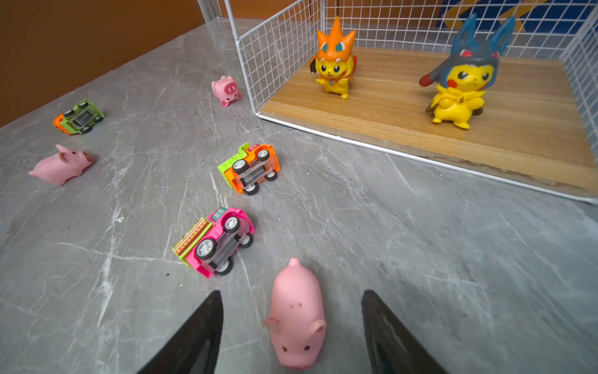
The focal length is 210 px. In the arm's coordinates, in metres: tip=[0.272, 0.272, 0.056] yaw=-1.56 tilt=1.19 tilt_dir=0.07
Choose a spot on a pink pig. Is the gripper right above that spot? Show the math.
Pink pig: pixel (296, 323)
Going straight down, the gripper lands at: (294, 309)
Offset right in the picture ≈ 0.001 m
Offset up in the picture ≈ -0.006 m
Picture right, in the arm's axes = (cos(yaw), sin(yaw)) = (cos(-1.56), sin(-1.56)) = (0.011, -1.000)
Picture up, in the arm's axes = (-sin(yaw), cos(yaw)) = (1.000, 0.011)
Move = offset right × picture right + offset up × picture up = 0.001 × (0.011, -1.000) + (-0.006) × (1.000, 0.011) = (-0.006, -0.001) m
Target = tip + move = (0.272, 0.272) + (-0.006, -0.001) = (0.266, 0.271) m
Length of the move = √((-0.006)² + (-0.001)²) = 0.006 m
Lined up (within 0.02 m)? 0.006 < 0.02, so yes
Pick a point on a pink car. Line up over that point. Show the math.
Pink car: pixel (225, 235)
Going straight down, the gripper lands at: (294, 309)
Offset right in the picture ≈ -0.048 m
Offset up in the picture ≈ 0.045 m
Picture right, in the arm's axes = (cos(yaw), sin(yaw)) = (cos(-1.56), sin(-1.56)) = (0.011, -1.000)
Picture up, in the arm's axes = (-sin(yaw), cos(yaw)) = (1.000, 0.011)
Move = offset right × picture right + offset up × picture up = -0.048 × (0.011, -1.000) + 0.045 × (1.000, 0.011) = (0.044, 0.048) m
Target = tip + move = (0.272, 0.272) + (0.044, 0.048) = (0.316, 0.320) m
Length of the move = √(0.044² + 0.048²) = 0.065 m
Lined up before the move (within 0.02 m)? 0.065 ≥ 0.02, so no
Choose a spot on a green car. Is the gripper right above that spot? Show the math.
Green car: pixel (78, 120)
Going straight down, the gripper lands at: (294, 309)
Offset right in the picture ≈ -0.307 m
Offset up in the picture ≈ 0.236 m
Picture right, in the arm's axes = (cos(yaw), sin(yaw)) = (cos(-1.56), sin(-1.56)) = (0.011, -1.000)
Picture up, in the arm's axes = (-sin(yaw), cos(yaw)) = (1.000, 0.011)
Move = offset right × picture right + offset up × picture up = -0.307 × (0.011, -1.000) + 0.236 × (1.000, 0.011) = (0.233, 0.310) m
Target = tip + move = (0.272, 0.272) + (0.233, 0.310) = (0.505, 0.582) m
Length of the move = √(0.233² + 0.310²) = 0.388 m
Lined up (within 0.02 m)? 0.388 ≥ 0.02, so no
